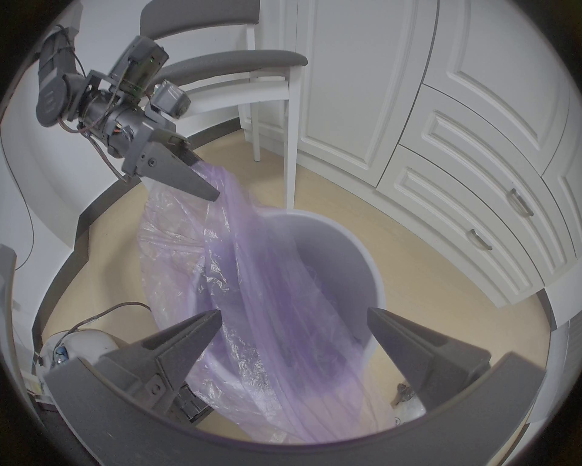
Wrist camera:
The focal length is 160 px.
Input: Compute the depth of the spot at pixel (x=336, y=162) in camera coordinates.
Output: Approx. 55.3 centimeters.
Input: Give me the range from the camera to the spot at pixel (x=198, y=130).
Output: Approx. 76.1 centimeters.
Input: Check whether the distance from the camera to the spot at pixel (x=347, y=160) is below 100 centimeters. (yes/no)
Output: Yes.
Input: The spot at pixel (x=398, y=181) — depth?
Output: Approx. 42.9 centimeters.
